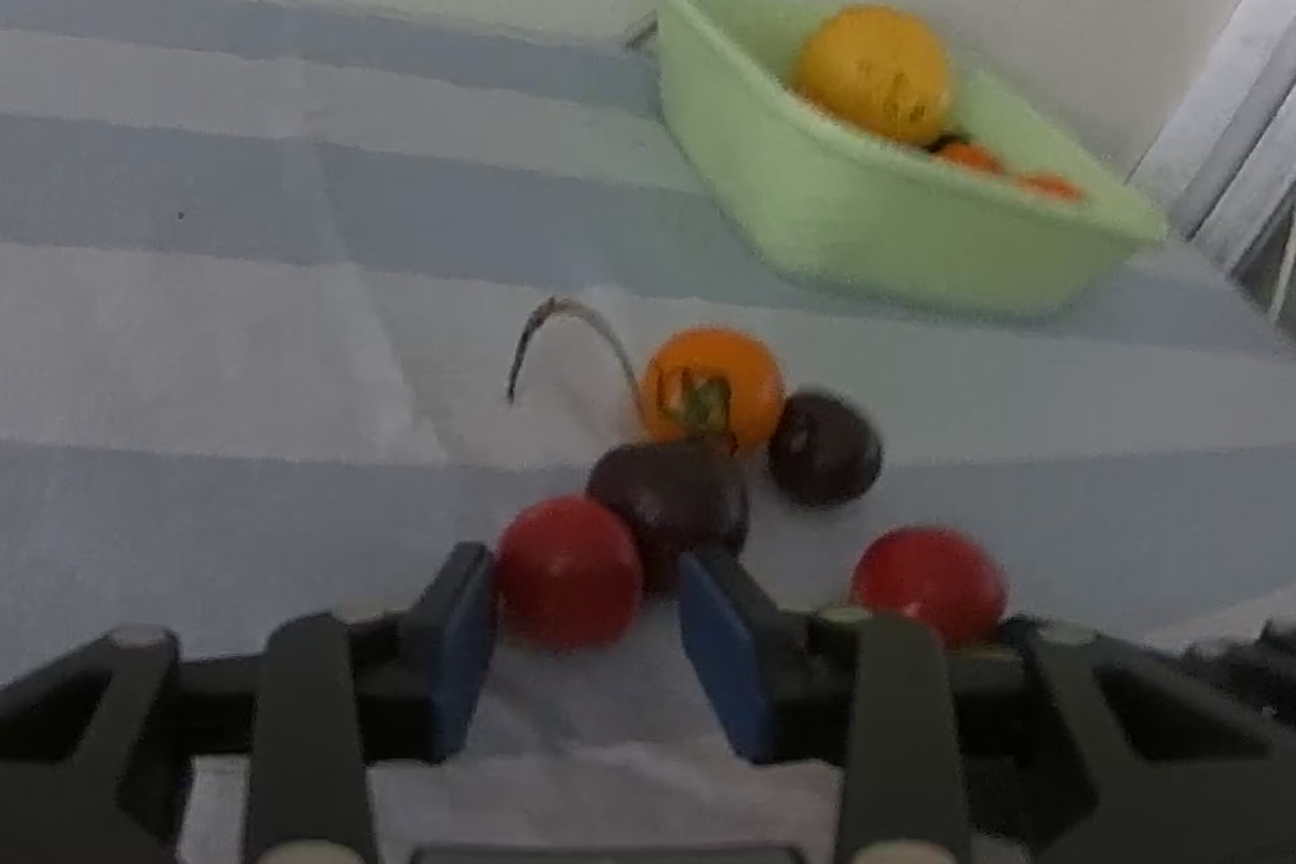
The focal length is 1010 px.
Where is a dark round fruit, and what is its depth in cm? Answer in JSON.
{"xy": [825, 448], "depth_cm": 21.1}
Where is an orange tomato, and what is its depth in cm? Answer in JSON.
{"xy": [710, 388], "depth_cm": 19.8}
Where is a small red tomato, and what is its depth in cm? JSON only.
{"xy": [569, 590], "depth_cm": 14.6}
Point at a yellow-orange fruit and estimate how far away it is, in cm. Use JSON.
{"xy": [872, 70], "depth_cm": 36.9}
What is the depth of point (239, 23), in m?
0.33
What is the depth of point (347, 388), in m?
0.20
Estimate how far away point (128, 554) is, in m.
0.15
